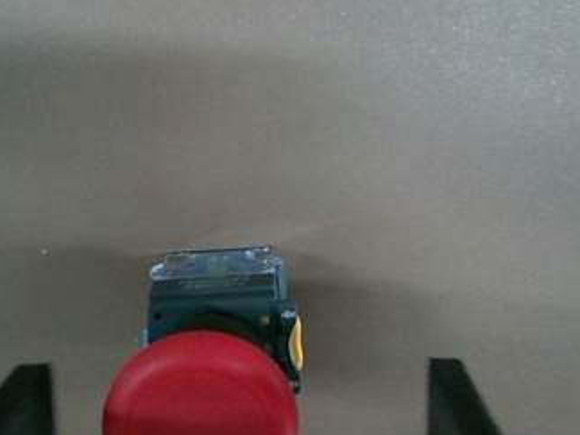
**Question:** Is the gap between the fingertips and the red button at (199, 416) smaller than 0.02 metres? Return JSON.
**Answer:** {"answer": false}

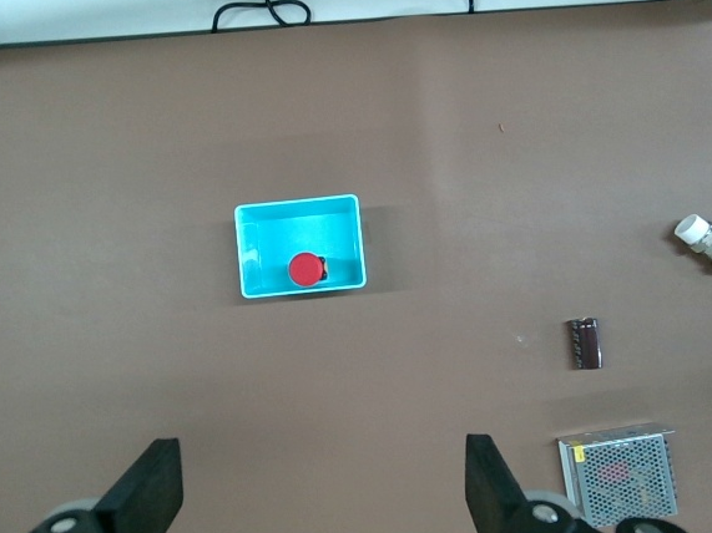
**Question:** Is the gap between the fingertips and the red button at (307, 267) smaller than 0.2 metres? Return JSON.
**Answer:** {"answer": false}

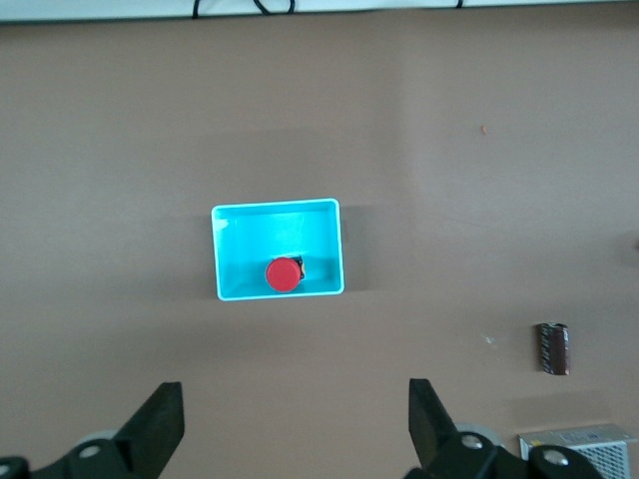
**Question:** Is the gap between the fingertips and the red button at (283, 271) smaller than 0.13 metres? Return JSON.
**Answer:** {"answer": false}

